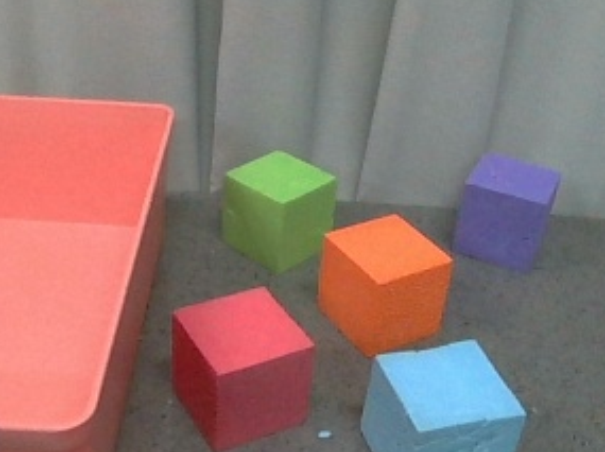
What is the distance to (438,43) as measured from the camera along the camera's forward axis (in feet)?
2.145

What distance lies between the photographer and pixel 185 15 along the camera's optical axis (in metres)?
0.661

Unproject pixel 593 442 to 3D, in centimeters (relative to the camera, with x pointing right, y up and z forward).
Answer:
(17.3, -12.9, 50.5)

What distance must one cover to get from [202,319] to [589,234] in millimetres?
389

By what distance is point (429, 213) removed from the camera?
726 millimetres

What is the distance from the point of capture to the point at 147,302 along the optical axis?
0.562m

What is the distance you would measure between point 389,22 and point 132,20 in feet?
0.655

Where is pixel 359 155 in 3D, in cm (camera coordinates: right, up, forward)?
(4.8, 5.9, 72.8)

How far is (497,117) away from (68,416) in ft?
1.382

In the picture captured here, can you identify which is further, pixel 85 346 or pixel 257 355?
pixel 85 346

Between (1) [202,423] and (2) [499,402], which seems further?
(1) [202,423]

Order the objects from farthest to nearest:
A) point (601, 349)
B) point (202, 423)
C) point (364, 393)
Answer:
point (601, 349) > point (364, 393) > point (202, 423)

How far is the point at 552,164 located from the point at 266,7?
272 mm

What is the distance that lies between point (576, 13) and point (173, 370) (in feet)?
1.329

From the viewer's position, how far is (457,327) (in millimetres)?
594

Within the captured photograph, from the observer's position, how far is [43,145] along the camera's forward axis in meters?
0.629

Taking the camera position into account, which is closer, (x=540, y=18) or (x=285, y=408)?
(x=285, y=408)

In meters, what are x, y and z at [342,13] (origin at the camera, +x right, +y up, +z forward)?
(0.031, 0.164, 0.669)

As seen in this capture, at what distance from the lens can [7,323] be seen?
550 mm

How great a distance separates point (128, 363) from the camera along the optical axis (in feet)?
1.552

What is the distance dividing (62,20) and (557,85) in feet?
1.284

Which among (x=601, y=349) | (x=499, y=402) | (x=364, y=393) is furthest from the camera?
(x=601, y=349)

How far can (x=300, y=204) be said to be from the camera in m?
0.616
